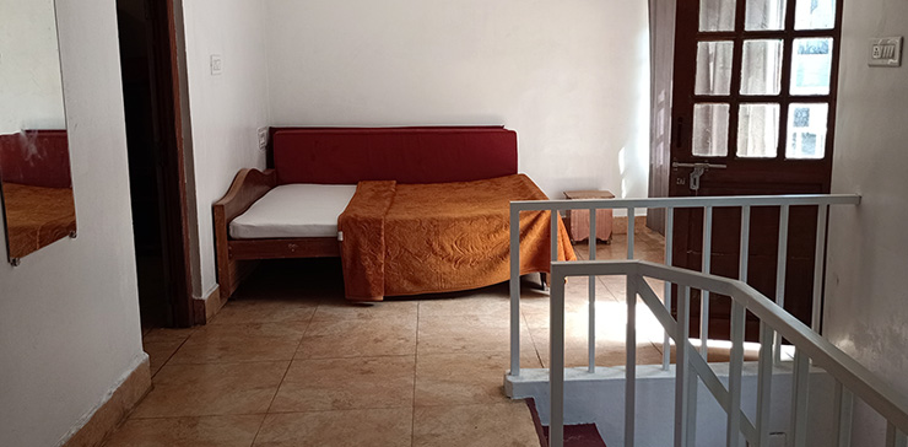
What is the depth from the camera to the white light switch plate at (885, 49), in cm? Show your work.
Edges: (869, 52), (902, 52)
Physical size across the view: about 12.3 cm
Size in the image = 902 - 869 = 33 px
Focal length: about 820 px
Distance from the camera = focal length * physical size / size in the image = 820 * 12.3 / 33 = 305.6 cm
